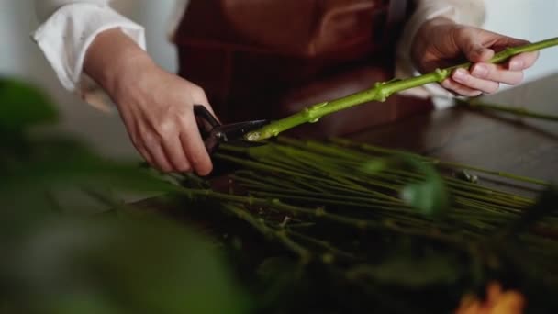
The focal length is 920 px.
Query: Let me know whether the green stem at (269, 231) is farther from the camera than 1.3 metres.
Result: No
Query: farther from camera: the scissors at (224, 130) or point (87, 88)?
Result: point (87, 88)
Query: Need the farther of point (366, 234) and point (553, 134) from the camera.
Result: point (553, 134)
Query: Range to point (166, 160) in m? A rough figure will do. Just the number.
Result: 1.2
